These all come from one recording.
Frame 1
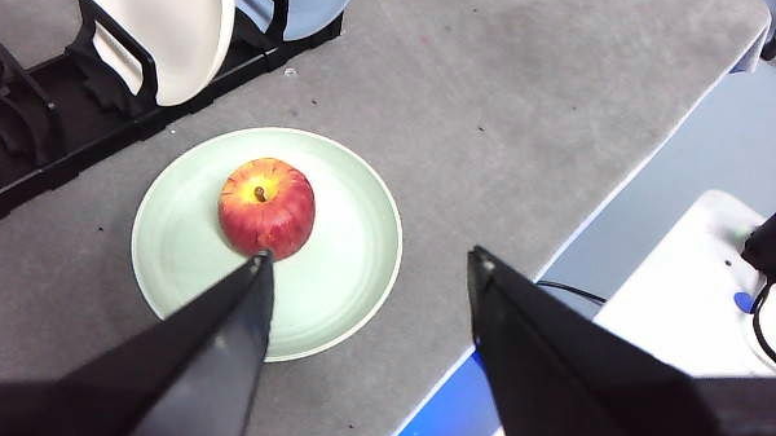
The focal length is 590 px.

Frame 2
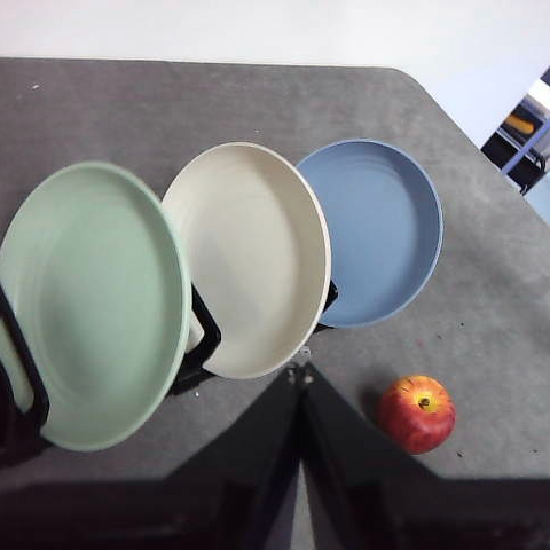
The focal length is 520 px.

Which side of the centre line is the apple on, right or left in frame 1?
left
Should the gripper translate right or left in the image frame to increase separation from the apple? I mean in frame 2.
left
